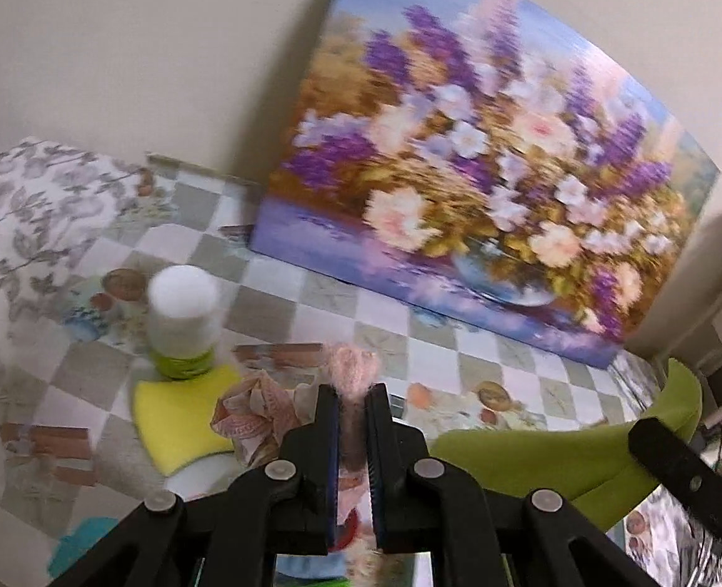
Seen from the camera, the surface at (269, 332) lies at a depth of 37.6cm.
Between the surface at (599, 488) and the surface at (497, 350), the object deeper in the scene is the surface at (497, 350).
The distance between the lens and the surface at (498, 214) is 42.2cm.
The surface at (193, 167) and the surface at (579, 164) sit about 47.3cm from each other.
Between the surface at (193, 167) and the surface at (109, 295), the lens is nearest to the surface at (109, 295).
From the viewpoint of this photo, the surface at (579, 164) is 39.0cm away.
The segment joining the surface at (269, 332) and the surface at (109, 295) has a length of 17.3cm.
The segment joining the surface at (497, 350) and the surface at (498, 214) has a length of 17.7cm.
